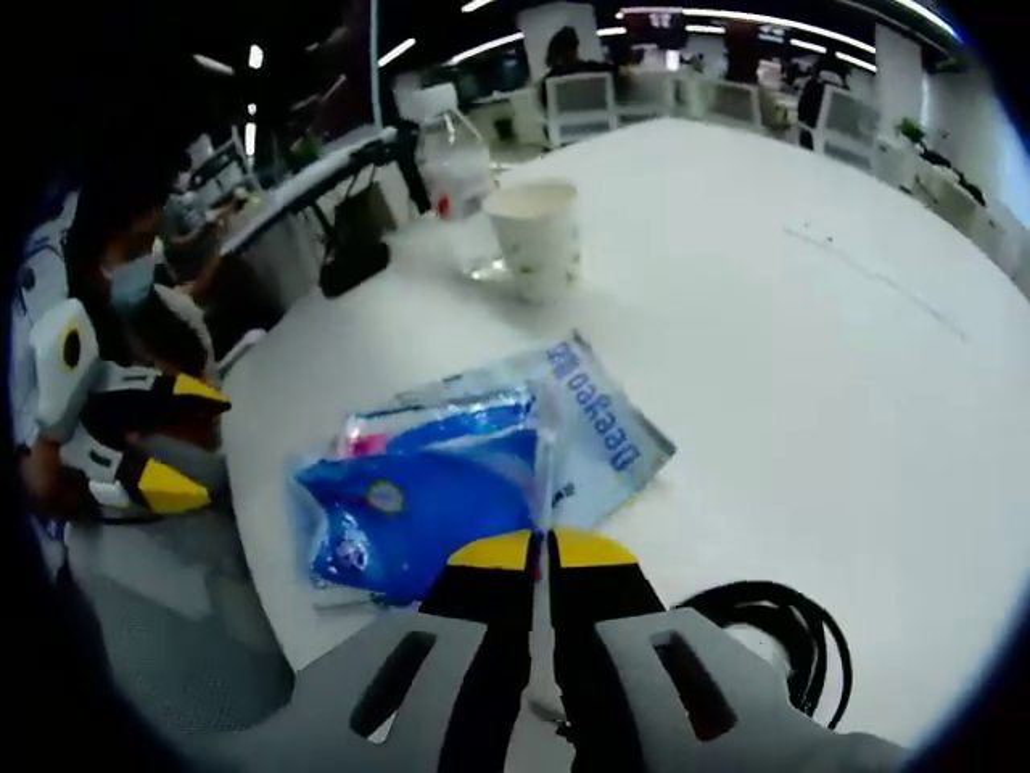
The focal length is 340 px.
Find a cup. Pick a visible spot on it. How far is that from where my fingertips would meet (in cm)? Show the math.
Where the fingertips would meet: pixel (559, 517), depth ≈ 12.8 cm
Cup: pixel (531, 216), depth ≈ 18.9 cm
Forward = object depth − fingertip depth = 18.9 − 12.8 = 6.1 cm
Right of the fingertips ≈ -1.1 cm
Down from the fingertips ≈ -15.3 cm
Straight-line distance = √(forward² + right² + down²) = √(6.1² + (-1.1)² + (-15.3)²) = 16.5 cm
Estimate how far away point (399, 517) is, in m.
0.14
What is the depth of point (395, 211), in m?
1.60
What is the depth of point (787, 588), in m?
0.10
